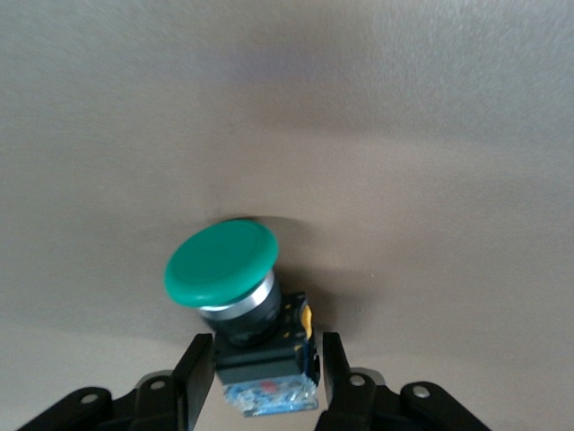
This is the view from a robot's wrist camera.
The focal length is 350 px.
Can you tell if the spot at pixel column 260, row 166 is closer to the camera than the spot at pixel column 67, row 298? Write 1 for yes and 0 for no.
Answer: 1
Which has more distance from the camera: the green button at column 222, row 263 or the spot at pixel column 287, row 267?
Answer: It's the spot at pixel column 287, row 267.
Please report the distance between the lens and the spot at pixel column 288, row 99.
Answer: Approximately 10.4 cm.
